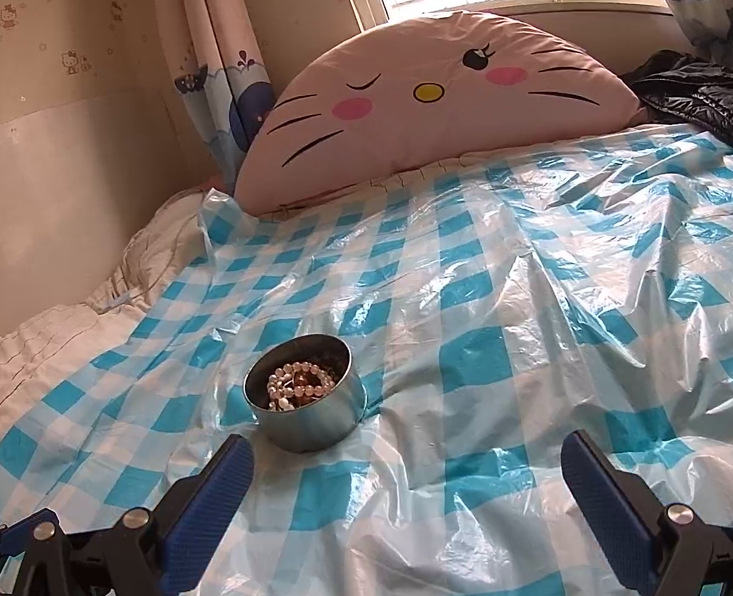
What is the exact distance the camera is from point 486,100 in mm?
780

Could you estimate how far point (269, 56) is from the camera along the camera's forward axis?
3.350 ft

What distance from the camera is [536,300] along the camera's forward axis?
30.4cm

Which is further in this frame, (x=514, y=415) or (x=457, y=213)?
(x=457, y=213)

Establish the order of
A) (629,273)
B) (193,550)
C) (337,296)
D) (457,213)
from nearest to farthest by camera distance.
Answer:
(193,550), (629,273), (337,296), (457,213)

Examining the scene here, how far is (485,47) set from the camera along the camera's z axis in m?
0.774

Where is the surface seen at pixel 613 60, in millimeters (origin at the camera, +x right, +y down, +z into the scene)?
(721, -764, 807)

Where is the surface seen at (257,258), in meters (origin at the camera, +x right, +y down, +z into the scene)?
(-0.234, -0.087, 0.788)

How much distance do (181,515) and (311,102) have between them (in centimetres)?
100.8

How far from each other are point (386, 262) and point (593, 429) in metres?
0.392

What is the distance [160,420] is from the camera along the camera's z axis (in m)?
0.377

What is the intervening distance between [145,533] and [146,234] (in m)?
0.998

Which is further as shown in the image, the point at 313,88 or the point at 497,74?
the point at 313,88

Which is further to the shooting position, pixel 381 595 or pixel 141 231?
pixel 141 231

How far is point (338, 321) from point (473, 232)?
237 mm

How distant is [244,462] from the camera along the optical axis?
10.7 centimetres

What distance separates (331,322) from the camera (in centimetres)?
42.4

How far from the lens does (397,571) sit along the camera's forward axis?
6.08 inches

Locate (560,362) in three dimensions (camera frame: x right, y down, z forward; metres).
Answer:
(0.138, 0.045, 0.241)

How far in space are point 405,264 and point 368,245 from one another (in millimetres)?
157

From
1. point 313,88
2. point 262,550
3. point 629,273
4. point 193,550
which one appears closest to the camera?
point 193,550

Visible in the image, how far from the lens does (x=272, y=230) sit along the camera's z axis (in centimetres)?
91.7

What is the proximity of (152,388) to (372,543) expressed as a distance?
363mm
